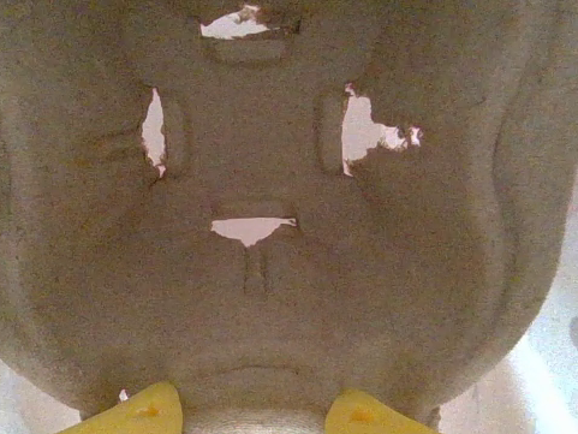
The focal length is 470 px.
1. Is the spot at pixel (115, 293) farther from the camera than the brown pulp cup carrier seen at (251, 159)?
no
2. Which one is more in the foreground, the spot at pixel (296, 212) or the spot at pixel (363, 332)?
spot at pixel (363, 332)
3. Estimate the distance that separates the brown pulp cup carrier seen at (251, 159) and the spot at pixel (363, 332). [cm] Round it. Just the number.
5
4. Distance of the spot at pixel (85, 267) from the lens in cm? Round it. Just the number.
9
